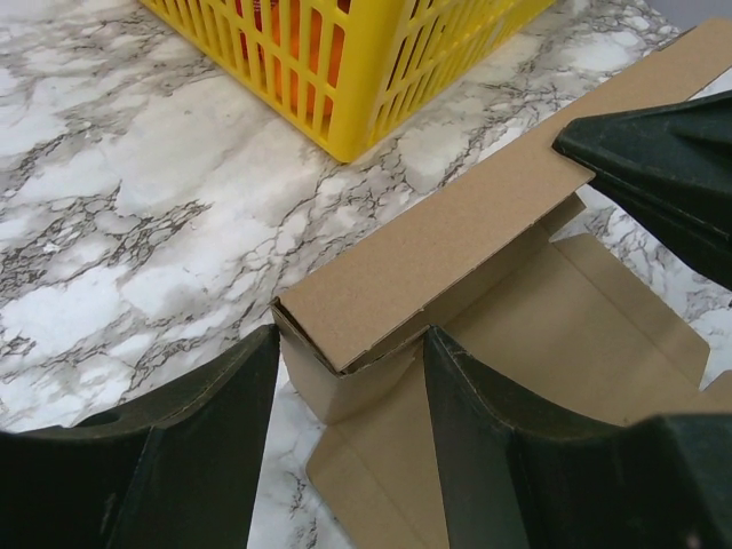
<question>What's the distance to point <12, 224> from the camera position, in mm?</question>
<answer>It's 257 mm away.</answer>
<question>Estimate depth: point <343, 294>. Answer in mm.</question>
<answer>129 mm, roughly.</answer>
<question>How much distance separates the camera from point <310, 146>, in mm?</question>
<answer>324 mm from the camera.</answer>
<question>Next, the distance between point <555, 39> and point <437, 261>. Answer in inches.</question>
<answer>About 16.6 in apart.</answer>
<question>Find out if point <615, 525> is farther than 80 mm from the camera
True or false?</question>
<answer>false</answer>
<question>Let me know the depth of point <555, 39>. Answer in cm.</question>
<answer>44.5 cm from the camera.</answer>
